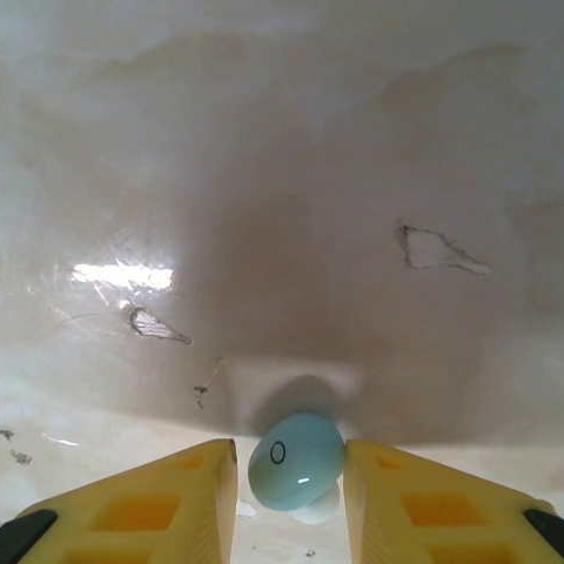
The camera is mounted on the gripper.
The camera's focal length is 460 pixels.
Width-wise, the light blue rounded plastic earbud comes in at 20 mm.
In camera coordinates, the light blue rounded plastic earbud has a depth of 86 mm.
